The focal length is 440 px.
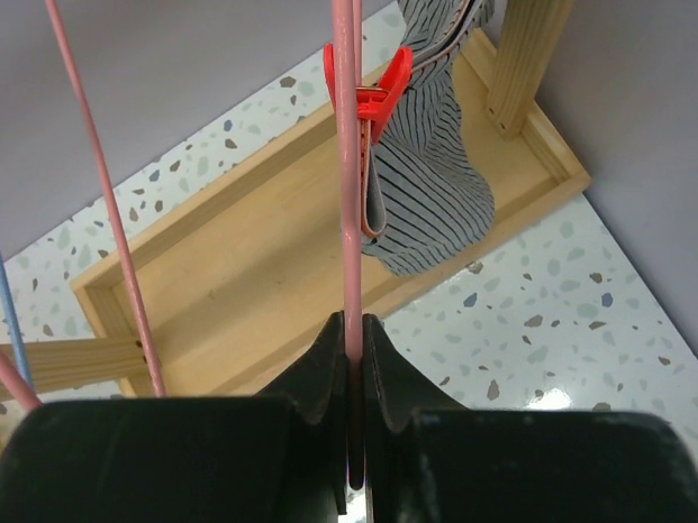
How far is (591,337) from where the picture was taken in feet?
1.558

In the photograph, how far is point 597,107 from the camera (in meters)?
0.392

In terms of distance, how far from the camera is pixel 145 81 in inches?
19.03

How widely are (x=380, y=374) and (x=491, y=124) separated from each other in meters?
0.492

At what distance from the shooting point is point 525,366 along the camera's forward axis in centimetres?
48.5

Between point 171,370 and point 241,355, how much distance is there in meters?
0.096

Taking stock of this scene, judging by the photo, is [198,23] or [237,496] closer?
[237,496]

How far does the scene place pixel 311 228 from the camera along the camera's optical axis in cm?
54.5

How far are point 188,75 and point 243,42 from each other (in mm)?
73

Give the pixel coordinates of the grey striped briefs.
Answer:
[424, 191]

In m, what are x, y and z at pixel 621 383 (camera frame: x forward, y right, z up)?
(0.464, 0.294, -0.132)

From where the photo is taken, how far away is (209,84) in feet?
1.758

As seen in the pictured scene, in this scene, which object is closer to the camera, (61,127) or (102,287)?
(61,127)

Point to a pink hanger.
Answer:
(349, 162)

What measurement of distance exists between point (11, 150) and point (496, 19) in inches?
21.07

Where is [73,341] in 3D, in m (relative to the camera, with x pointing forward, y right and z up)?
(0.452, -0.281, -0.082)

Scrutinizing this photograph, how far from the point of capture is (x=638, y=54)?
311 millimetres

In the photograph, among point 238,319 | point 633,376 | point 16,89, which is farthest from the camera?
point 238,319

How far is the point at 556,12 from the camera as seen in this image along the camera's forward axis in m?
0.299

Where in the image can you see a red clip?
[373,90]
